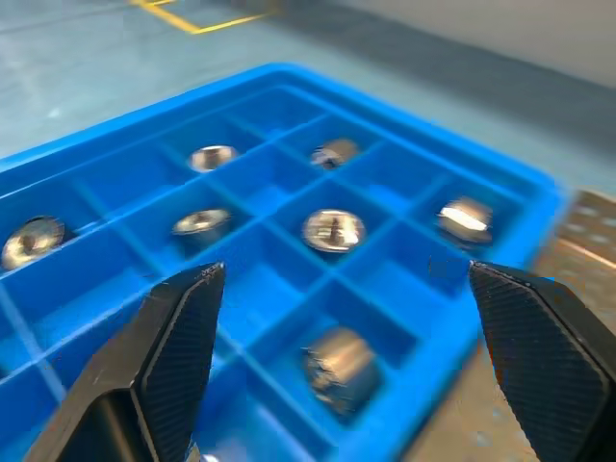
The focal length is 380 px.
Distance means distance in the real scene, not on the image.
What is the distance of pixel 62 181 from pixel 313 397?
17.8 cm

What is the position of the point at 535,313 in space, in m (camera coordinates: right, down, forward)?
(0.046, 0.016, 0.074)

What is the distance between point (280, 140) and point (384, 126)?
70 millimetres

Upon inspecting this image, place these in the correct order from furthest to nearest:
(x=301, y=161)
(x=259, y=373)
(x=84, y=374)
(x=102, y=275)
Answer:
(x=301, y=161) > (x=102, y=275) > (x=259, y=373) > (x=84, y=374)

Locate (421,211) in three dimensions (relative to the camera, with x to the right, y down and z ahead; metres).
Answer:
(0.069, -0.011, 0.222)

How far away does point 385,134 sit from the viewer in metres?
0.250

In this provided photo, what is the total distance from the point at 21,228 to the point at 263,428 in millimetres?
164

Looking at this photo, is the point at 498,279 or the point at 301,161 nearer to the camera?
the point at 498,279

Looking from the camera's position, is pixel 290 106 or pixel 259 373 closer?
pixel 259 373

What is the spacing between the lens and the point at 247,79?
270 millimetres

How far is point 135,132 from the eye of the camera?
23.0cm

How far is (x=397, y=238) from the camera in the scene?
218 mm

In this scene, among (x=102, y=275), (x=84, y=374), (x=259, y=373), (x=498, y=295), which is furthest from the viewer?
(x=102, y=275)

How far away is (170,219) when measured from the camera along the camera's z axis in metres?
0.221

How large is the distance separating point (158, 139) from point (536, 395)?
234 millimetres

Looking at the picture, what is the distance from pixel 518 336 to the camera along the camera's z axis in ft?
0.261

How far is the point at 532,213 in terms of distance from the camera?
199 millimetres

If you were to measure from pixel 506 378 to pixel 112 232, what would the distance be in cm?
18.7

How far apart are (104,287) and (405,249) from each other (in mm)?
169

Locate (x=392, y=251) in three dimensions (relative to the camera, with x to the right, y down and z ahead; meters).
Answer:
(0.053, 0.012, 0.224)

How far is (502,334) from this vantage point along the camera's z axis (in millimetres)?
86

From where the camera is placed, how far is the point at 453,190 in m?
0.231

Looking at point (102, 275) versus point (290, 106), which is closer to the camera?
point (102, 275)
